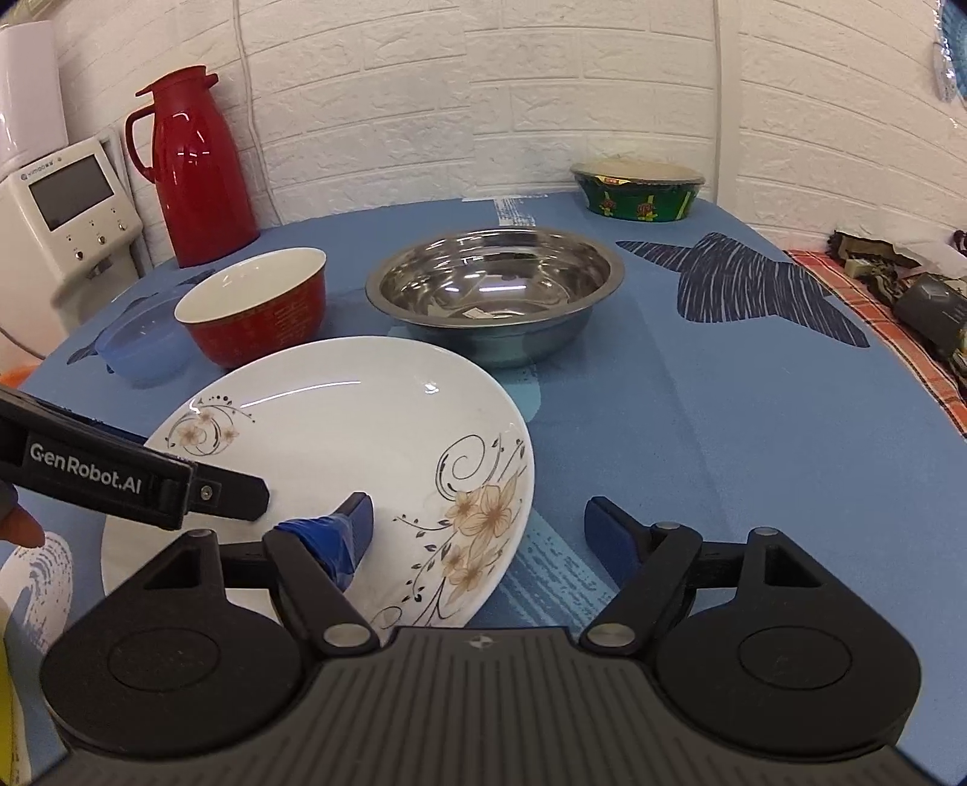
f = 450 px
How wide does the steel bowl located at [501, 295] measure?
Around 5 in across.
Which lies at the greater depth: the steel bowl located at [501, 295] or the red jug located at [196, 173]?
The red jug is further away.
